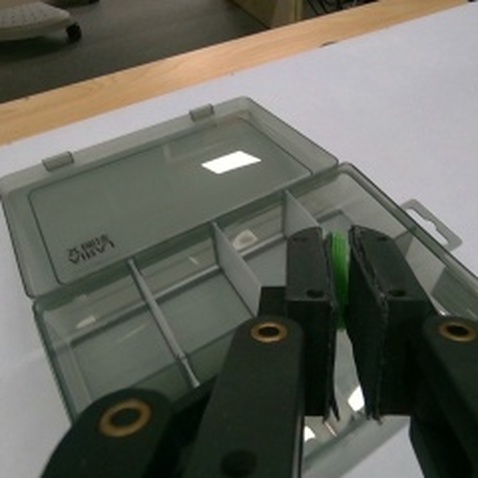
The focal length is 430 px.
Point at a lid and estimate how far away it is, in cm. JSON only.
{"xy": [112, 196], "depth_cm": 29.1}
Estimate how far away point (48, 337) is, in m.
0.201
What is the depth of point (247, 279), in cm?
22.9
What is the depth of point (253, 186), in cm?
30.8
